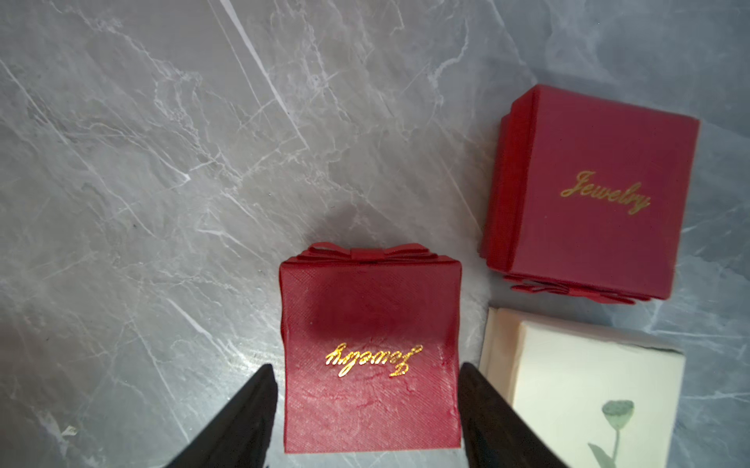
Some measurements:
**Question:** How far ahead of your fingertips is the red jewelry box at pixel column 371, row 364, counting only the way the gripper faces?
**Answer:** ~0.021 meters

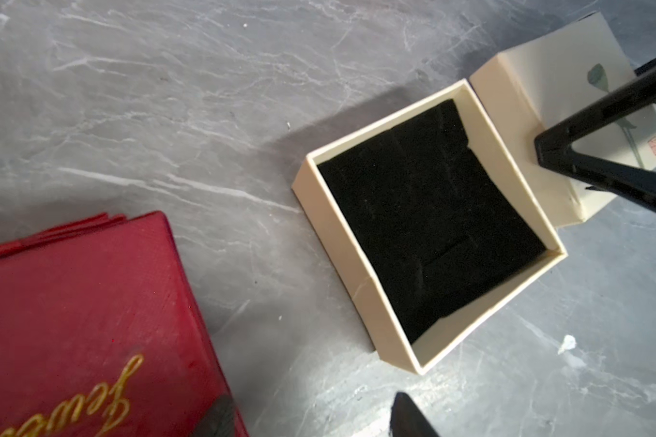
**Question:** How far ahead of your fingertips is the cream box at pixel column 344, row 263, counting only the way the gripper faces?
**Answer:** ~0.051 meters

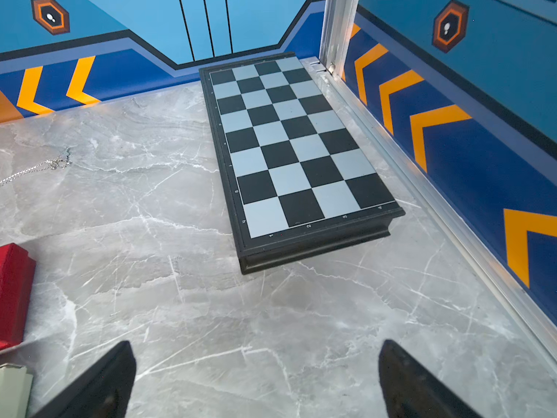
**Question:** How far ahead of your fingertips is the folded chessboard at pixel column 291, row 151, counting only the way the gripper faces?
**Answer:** ~0.215 meters

